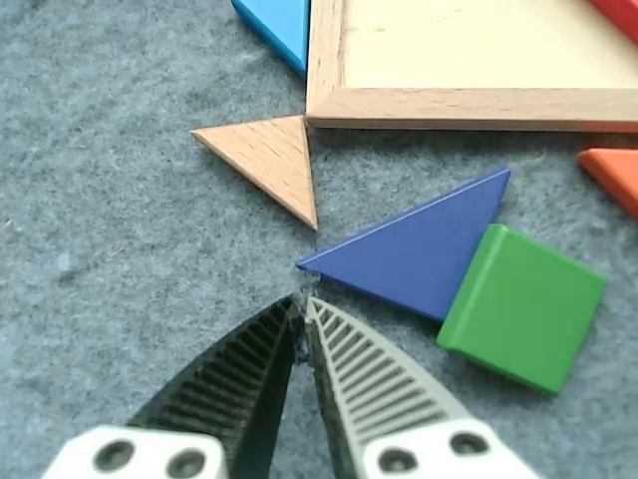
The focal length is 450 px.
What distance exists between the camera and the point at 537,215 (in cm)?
13.3

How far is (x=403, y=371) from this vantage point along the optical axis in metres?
0.09

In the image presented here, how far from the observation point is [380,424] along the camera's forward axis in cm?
8.1

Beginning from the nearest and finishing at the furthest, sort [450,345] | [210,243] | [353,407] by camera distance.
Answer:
[353,407] → [450,345] → [210,243]

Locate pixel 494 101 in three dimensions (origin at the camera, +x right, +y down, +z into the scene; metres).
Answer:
(0.050, -0.039, 0.128)

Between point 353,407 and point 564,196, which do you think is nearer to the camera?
point 353,407

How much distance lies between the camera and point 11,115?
150 millimetres

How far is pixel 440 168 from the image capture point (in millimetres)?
136

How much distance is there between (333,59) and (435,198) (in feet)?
0.17

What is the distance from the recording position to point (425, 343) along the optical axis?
0.13 meters

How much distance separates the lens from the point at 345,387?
0.301ft

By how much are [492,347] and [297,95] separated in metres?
0.09

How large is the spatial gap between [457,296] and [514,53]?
7.5 cm

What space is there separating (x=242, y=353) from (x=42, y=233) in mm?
87

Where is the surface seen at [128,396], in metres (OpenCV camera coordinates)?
(-0.059, 0.048, 0.139)

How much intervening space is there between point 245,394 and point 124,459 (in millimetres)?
26

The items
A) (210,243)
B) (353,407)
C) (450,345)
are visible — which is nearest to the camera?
(353,407)

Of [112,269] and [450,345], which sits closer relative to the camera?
[450,345]

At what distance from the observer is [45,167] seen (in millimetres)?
147

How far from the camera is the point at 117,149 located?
5.73 inches

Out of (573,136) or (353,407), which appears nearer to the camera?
(353,407)

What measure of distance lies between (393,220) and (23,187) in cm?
12.0

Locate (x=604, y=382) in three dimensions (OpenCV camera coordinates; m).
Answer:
(0.080, 0.040, 0.127)
